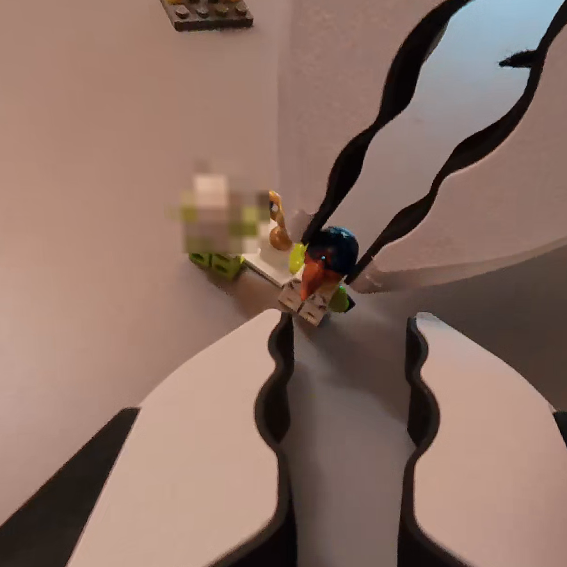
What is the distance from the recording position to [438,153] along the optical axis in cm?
22.0

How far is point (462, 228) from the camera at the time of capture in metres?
0.099

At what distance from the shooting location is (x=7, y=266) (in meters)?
0.159

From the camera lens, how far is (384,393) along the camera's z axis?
0.528ft

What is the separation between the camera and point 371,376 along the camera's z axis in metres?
0.163

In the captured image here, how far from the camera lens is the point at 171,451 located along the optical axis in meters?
0.083

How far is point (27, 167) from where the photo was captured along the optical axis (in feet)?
0.577

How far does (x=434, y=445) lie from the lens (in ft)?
0.261
